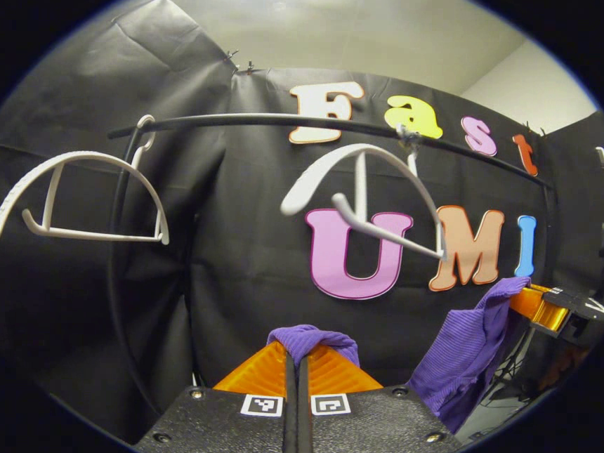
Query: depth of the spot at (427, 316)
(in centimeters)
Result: 54.5 cm
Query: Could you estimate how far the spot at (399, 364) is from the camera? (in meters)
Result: 0.525 m
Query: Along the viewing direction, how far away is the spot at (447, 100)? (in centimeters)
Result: 66.7 cm
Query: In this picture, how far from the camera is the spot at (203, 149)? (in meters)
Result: 0.539 m
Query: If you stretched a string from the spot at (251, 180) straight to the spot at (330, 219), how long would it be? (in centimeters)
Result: 25.3 cm
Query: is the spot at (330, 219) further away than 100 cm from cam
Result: no
